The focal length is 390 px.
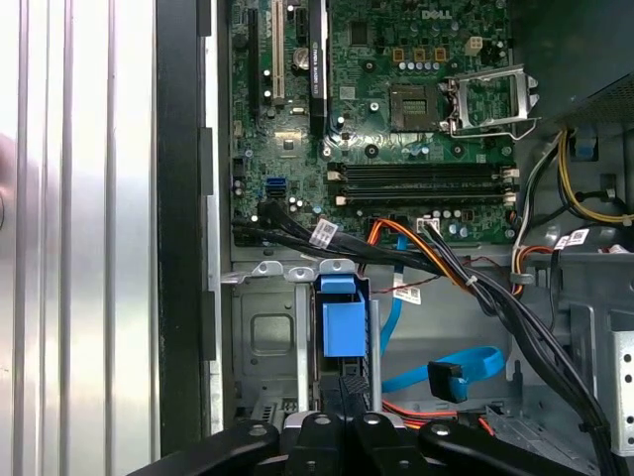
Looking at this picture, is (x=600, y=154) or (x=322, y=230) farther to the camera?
(x=600, y=154)

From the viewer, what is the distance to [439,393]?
15.8cm

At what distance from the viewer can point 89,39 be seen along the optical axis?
35.8 cm

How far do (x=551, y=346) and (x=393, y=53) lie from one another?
0.257 metres

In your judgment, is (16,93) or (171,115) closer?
(171,115)

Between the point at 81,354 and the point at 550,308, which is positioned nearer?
the point at 550,308

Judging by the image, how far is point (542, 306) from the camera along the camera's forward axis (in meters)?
0.285

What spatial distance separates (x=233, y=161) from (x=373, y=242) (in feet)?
0.444

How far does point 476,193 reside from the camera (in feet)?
1.082

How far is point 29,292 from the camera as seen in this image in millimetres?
348

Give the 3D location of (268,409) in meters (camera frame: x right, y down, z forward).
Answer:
(-0.037, 0.135, 0.319)

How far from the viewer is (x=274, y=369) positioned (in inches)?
13.58

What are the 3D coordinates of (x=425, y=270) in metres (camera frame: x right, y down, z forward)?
(0.081, 0.020, 0.287)

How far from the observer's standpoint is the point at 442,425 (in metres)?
0.114

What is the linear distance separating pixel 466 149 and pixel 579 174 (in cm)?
11.0

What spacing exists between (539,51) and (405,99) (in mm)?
110

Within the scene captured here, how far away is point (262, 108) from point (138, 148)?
120 millimetres

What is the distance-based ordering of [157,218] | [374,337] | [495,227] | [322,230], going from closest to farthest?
[157,218], [374,337], [322,230], [495,227]

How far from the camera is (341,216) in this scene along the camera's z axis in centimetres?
33.5

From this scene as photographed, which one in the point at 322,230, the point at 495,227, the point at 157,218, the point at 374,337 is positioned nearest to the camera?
the point at 157,218

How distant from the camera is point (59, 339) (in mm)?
348

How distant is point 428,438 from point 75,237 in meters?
0.351

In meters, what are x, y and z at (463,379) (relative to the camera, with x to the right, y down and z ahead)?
(0.058, 0.053, 0.152)
